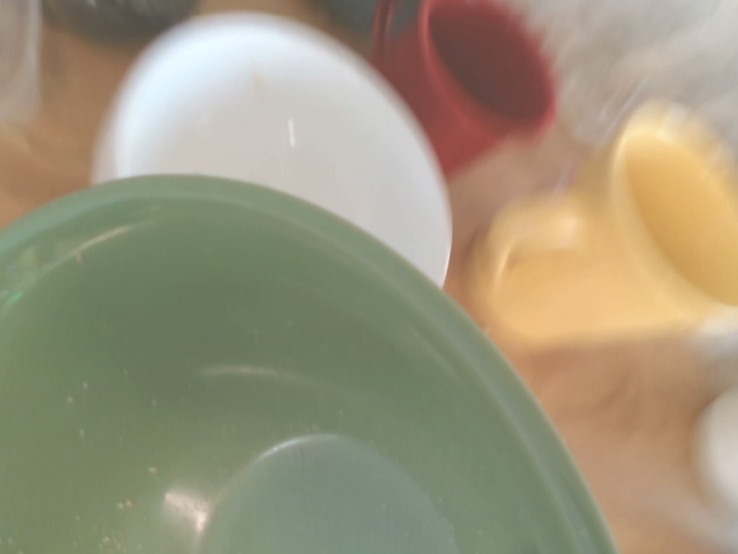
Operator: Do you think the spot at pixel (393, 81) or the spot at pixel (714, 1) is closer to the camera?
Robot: the spot at pixel (393, 81)
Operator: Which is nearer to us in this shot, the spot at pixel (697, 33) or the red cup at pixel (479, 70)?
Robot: the red cup at pixel (479, 70)
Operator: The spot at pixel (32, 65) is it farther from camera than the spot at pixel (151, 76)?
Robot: yep
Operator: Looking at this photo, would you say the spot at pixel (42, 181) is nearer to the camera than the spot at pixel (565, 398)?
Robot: yep
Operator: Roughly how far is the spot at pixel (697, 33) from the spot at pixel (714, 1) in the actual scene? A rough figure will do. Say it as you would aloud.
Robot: one inch
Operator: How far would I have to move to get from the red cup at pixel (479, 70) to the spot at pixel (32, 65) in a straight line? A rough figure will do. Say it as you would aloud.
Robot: nine inches
